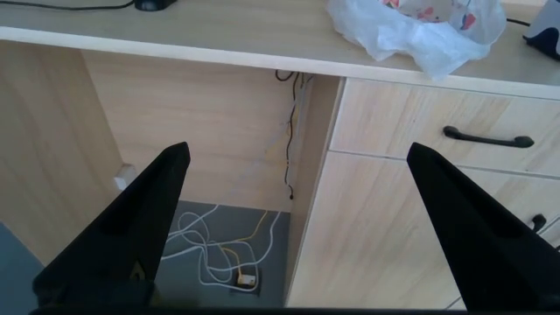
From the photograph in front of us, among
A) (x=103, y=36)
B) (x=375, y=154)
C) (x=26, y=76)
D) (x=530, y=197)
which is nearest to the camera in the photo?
(x=103, y=36)

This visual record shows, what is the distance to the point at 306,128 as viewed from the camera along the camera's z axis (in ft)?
3.042

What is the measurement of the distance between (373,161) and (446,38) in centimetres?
21.5

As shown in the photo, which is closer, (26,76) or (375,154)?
(375,154)

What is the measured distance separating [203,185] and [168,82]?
1.595 ft

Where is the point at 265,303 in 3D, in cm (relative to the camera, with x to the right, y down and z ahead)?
(-6.9, 51.9, 109.0)

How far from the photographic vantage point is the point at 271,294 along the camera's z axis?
111.5 cm

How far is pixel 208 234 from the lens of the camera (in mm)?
1249

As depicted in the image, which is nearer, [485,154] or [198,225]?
[485,154]

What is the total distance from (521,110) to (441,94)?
0.403 feet

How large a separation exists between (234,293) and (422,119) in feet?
3.125

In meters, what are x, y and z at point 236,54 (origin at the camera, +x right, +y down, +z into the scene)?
(-0.064, -0.149, 0.392)

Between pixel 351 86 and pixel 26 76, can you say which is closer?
pixel 351 86

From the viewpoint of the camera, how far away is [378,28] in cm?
36.9

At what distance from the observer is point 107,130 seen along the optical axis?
1.073 meters

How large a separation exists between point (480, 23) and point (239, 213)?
1.103 meters

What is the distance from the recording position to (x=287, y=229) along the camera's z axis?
4.246 ft

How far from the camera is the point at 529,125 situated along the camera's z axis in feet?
1.447

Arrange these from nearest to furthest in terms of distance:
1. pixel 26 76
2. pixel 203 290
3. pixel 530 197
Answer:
pixel 530 197
pixel 26 76
pixel 203 290

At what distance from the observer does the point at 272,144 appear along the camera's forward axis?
3.603ft

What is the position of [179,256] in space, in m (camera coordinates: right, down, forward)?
(-0.423, 0.375, 1.177)

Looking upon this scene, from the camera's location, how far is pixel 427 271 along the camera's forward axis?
0.737m

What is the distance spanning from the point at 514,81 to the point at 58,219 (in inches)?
47.00
